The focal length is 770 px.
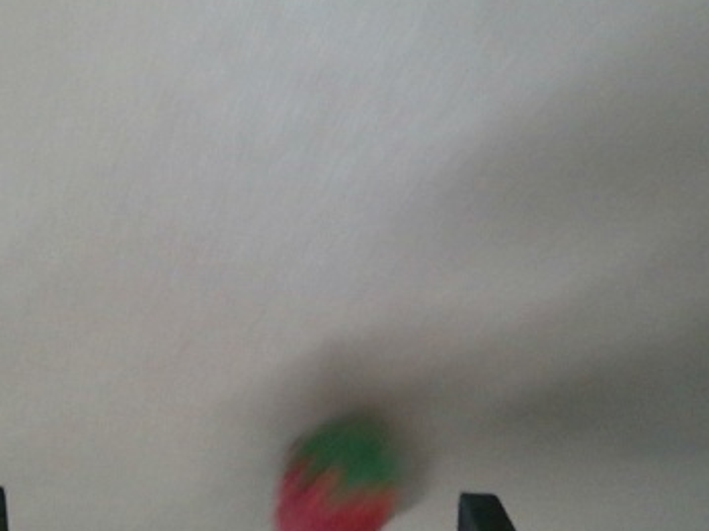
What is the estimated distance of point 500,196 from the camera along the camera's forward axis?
7.83 inches

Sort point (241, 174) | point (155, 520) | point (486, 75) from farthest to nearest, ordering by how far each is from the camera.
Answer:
1. point (155, 520)
2. point (241, 174)
3. point (486, 75)

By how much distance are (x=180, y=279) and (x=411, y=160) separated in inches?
3.10

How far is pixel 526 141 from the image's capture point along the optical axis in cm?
19.4

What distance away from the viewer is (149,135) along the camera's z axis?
0.220 metres

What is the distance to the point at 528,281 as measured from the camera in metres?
0.203

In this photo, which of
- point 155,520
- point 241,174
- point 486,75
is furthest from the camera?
point 155,520

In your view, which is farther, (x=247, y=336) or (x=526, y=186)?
(x=247, y=336)

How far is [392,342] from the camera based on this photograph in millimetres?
216

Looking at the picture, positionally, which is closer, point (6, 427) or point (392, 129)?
point (392, 129)

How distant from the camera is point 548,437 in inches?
8.31

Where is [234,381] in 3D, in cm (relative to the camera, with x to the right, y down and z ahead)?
(-3.7, 3.5, 23.2)

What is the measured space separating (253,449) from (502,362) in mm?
81

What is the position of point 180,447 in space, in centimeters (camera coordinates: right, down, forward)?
(-5.6, 5.8, 24.2)

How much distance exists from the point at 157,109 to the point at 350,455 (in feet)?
0.374

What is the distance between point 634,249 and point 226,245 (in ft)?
0.360

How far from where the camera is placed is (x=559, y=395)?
0.681 ft

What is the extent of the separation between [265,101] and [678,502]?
15.1 cm

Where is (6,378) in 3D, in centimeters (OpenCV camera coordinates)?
(-11.9, 3.9, 25.4)

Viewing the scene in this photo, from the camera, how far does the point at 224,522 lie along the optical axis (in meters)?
0.245

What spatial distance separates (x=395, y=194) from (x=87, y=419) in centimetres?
12.9

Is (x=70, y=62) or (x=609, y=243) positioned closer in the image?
(x=609, y=243)

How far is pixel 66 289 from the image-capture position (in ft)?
0.785
